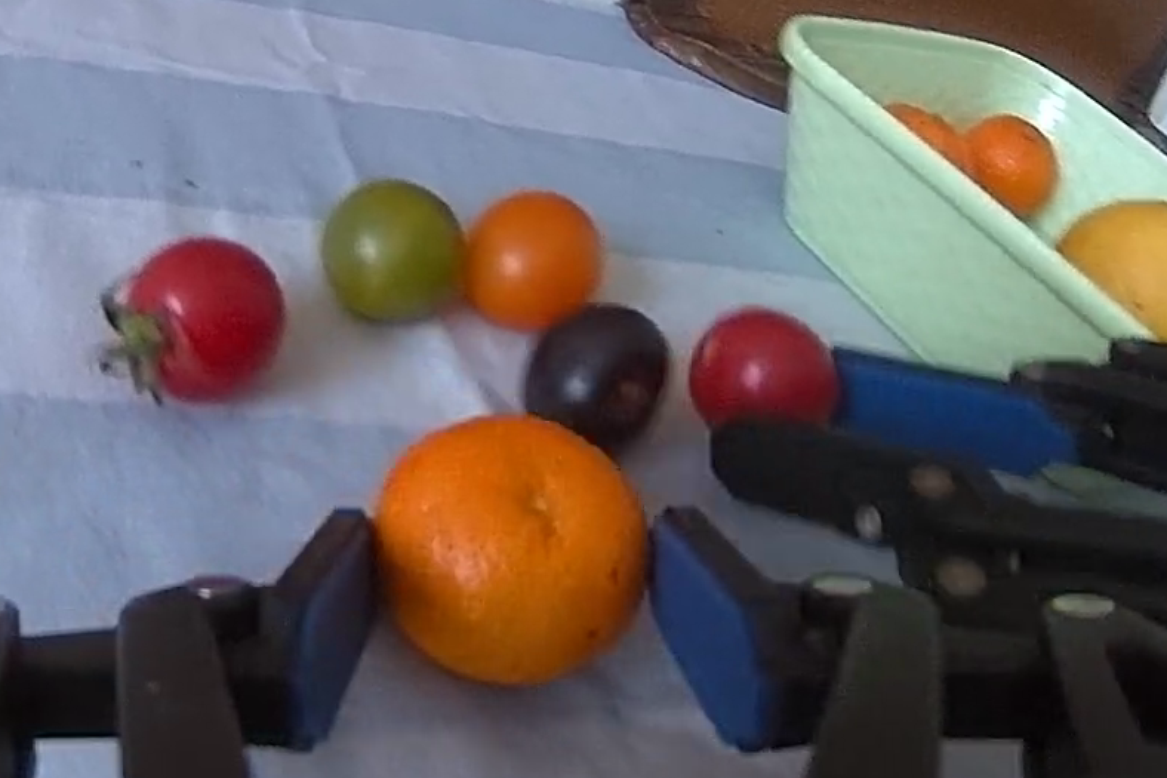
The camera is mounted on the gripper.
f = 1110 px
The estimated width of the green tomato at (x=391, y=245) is 28 mm.
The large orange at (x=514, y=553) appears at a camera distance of 140 mm.
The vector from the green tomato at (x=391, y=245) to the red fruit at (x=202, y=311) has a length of 47 mm.
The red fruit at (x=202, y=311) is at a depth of 177 mm.
